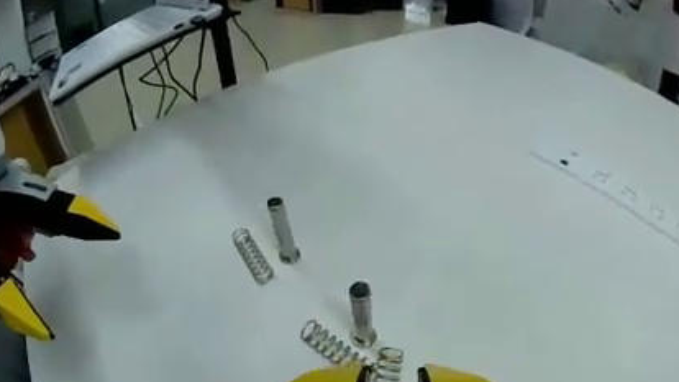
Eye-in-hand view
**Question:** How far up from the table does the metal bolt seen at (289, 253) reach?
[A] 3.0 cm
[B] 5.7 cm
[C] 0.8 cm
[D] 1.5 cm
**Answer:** B

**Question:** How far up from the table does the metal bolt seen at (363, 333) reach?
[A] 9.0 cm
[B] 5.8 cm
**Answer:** B

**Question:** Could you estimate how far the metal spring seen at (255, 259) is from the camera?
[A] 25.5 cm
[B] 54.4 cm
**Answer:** A

